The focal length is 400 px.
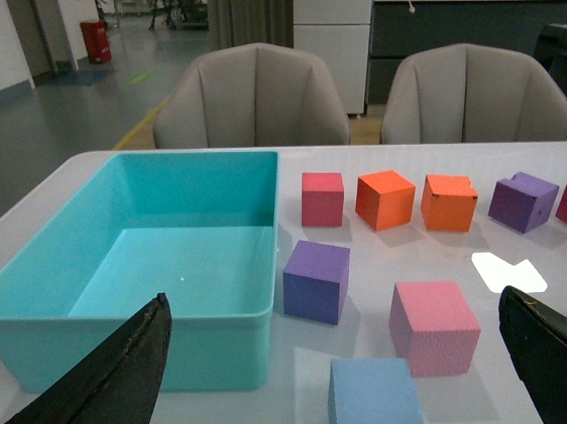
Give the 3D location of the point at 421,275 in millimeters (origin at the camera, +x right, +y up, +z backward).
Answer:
(168, -78, -491)

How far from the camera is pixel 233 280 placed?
1.595ft

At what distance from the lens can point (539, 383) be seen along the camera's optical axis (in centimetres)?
8.6

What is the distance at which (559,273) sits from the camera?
486mm

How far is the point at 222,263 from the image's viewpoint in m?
0.514

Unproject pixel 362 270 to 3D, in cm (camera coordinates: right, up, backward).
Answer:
(9.8, -7.3, -50.1)

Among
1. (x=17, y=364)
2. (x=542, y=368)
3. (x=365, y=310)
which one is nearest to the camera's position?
(x=542, y=368)

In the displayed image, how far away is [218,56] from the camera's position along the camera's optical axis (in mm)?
1014

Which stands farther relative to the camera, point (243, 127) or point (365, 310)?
point (243, 127)

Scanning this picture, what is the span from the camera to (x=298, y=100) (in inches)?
39.33

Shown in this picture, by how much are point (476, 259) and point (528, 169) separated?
1.105 ft

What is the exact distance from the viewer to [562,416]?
0.265 feet

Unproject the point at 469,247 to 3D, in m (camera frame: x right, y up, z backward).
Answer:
(0.250, -0.047, -0.536)

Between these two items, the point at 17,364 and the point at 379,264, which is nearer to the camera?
the point at 17,364

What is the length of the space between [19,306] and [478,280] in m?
0.486

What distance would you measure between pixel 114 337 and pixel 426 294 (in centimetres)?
33.4

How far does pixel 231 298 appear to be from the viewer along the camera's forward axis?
0.458 meters

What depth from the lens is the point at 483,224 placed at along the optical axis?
0.583 meters

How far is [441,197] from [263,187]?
0.807ft

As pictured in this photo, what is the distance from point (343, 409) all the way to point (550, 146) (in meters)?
0.810

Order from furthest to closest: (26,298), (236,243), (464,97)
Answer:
1. (464,97)
2. (236,243)
3. (26,298)

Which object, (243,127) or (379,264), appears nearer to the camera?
(379,264)

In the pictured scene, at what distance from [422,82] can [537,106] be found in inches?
11.02
